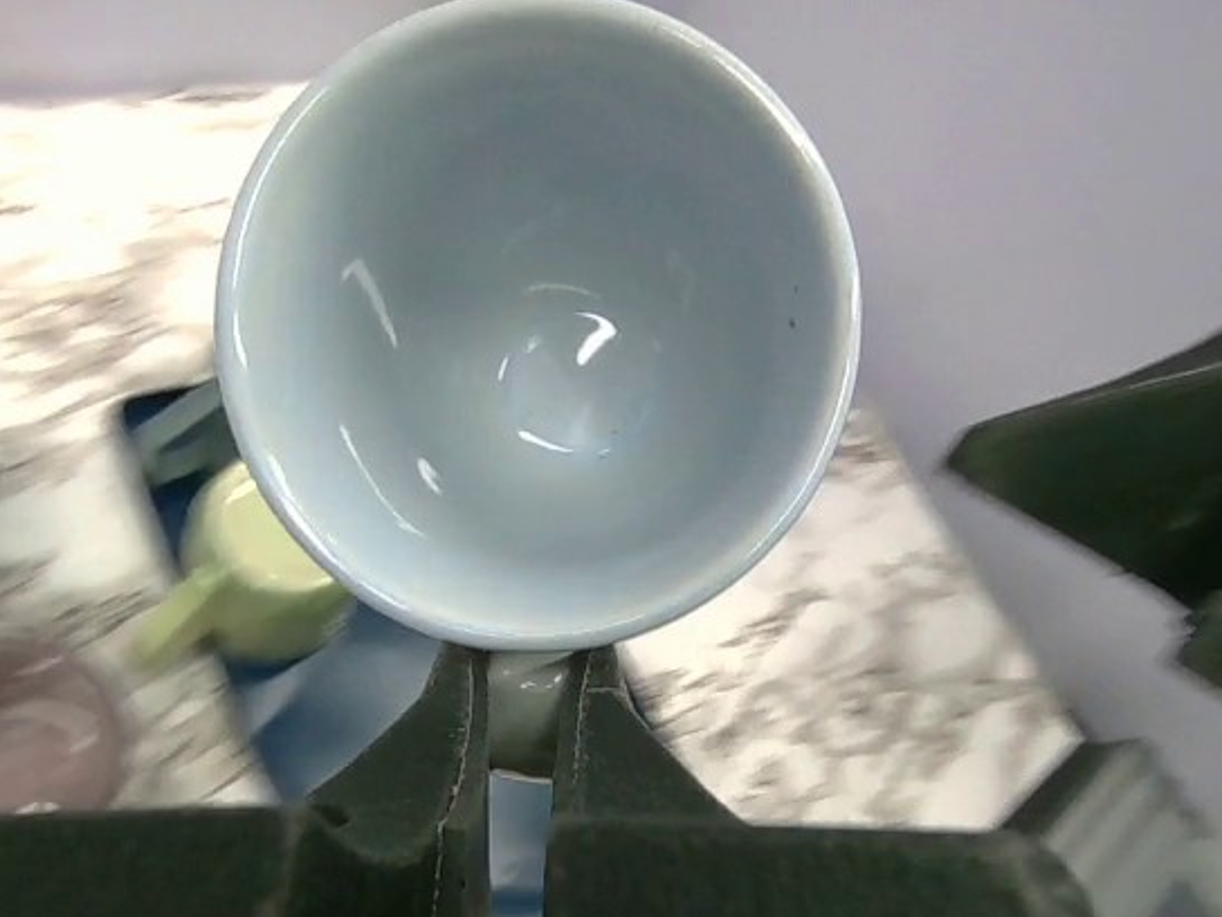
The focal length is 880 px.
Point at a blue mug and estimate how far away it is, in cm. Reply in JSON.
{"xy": [540, 302], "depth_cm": 14.9}
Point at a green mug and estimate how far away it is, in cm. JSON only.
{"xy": [254, 598], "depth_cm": 39.3}
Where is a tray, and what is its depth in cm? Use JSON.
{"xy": [311, 713], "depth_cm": 45.8}
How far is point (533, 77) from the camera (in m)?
0.12
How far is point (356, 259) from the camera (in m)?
0.13
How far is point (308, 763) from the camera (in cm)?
44.8
